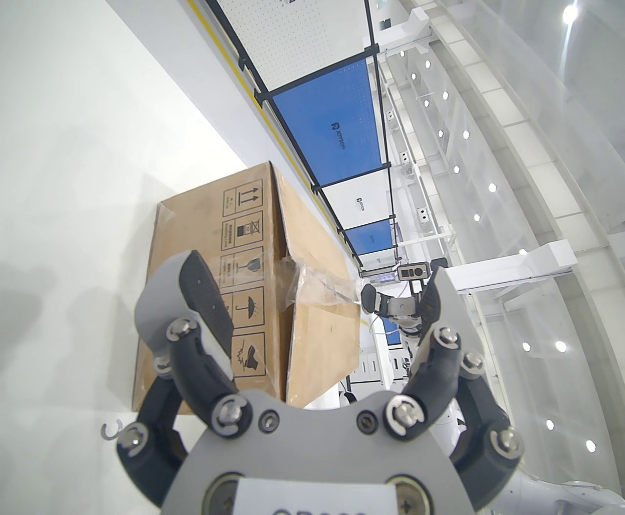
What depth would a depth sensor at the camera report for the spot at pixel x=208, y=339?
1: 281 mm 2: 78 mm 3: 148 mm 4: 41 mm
2
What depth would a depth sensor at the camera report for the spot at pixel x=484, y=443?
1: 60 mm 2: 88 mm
1
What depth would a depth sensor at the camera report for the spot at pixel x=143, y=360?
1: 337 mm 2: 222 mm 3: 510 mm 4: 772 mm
2
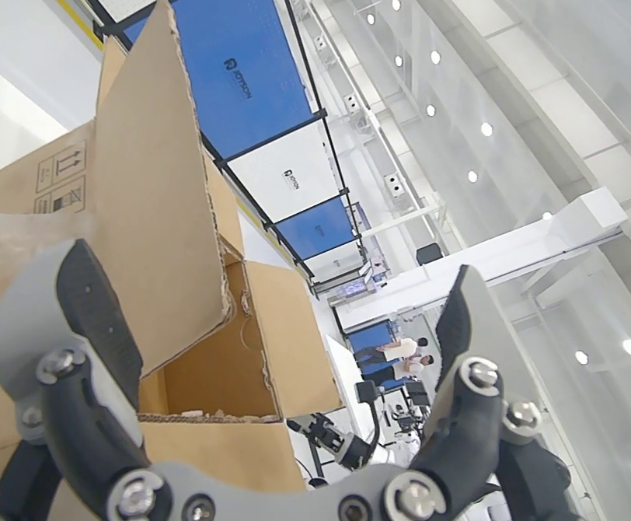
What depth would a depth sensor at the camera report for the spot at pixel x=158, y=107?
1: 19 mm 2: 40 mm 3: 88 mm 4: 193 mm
4
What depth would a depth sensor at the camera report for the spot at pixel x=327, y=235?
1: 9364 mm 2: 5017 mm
2
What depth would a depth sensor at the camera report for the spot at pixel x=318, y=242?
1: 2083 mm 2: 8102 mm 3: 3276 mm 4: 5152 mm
4
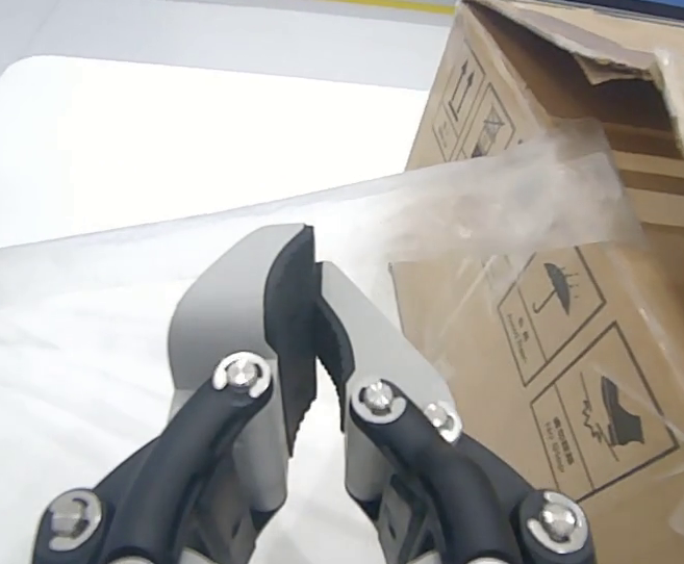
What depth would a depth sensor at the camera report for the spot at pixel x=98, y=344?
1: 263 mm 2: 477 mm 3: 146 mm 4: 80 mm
1
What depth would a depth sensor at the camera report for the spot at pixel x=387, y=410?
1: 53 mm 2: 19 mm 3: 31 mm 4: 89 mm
4
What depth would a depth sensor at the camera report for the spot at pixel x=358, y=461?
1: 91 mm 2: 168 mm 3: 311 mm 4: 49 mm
1
